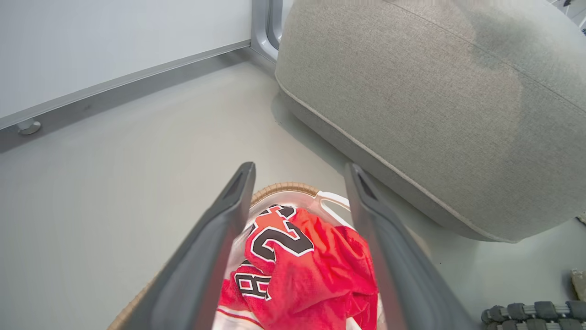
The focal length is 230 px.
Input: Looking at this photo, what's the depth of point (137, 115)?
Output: Around 49.6 centimetres
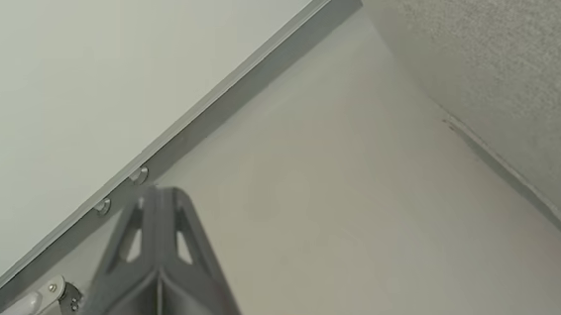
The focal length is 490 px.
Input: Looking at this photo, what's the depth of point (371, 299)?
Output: Around 54.4 centimetres
